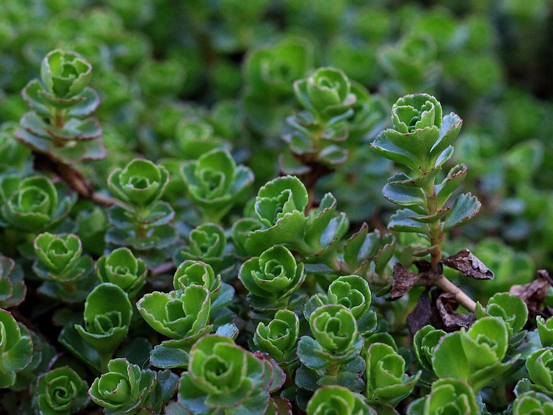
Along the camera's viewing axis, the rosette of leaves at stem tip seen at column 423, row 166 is 309 millimeters out.
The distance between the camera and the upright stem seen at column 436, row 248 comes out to 322 millimeters.
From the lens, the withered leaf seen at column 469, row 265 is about 322 millimeters away.
